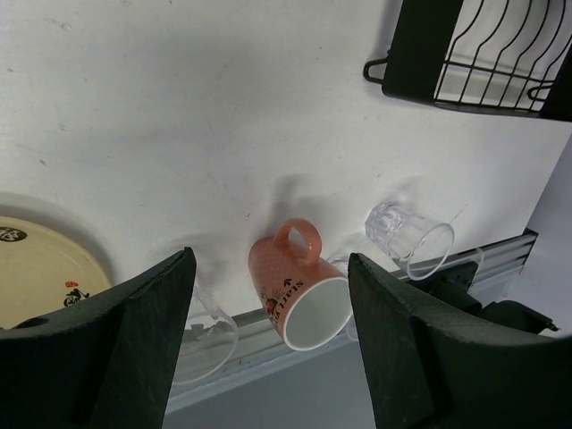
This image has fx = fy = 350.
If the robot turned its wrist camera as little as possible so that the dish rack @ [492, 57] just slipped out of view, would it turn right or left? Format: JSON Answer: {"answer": "left"}
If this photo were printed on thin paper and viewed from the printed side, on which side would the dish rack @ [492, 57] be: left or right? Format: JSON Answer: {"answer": "right"}
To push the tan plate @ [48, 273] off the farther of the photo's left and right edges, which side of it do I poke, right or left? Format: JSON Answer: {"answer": "left"}
